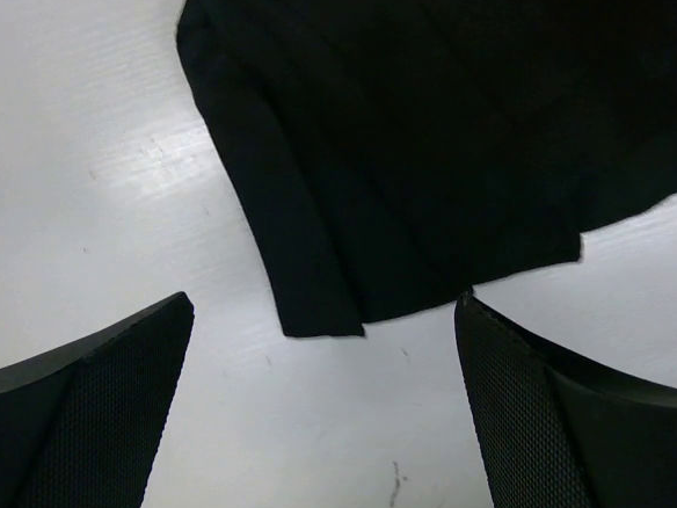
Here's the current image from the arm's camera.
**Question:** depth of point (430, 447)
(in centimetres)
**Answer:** 30.8 cm.

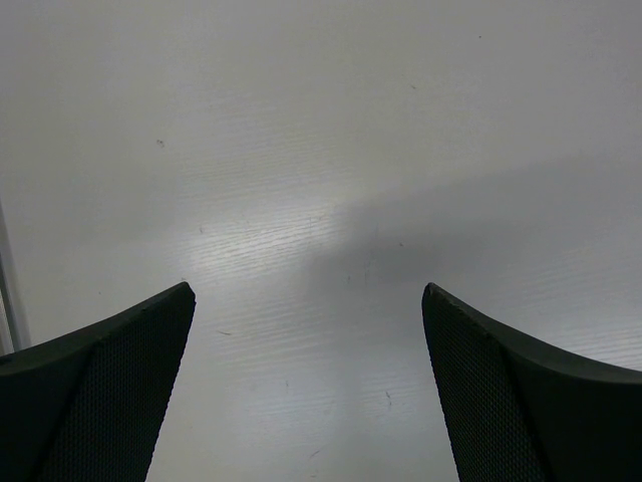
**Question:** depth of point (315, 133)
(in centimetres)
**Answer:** 32.1 cm.

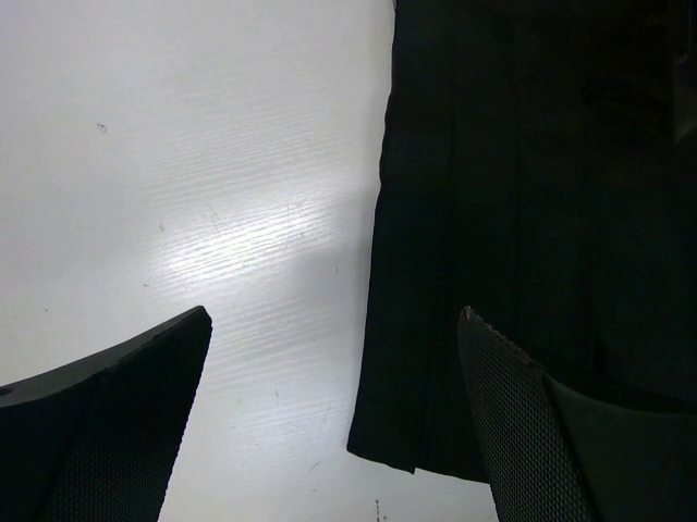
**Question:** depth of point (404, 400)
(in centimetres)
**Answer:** 31.2 cm.

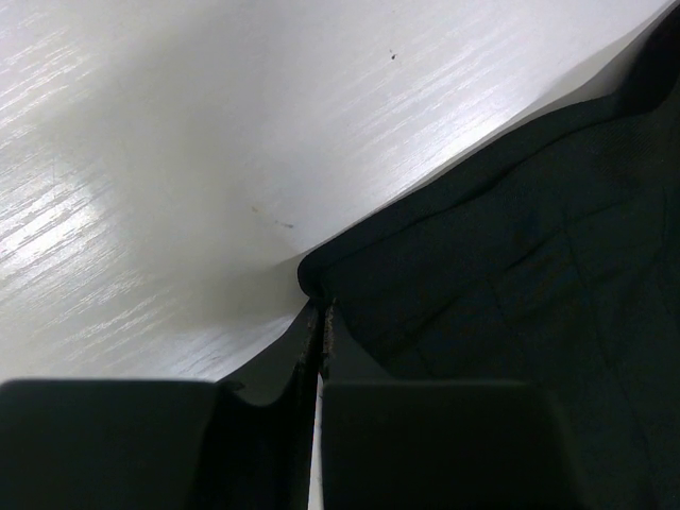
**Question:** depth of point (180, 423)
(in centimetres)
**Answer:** 3.2 cm.

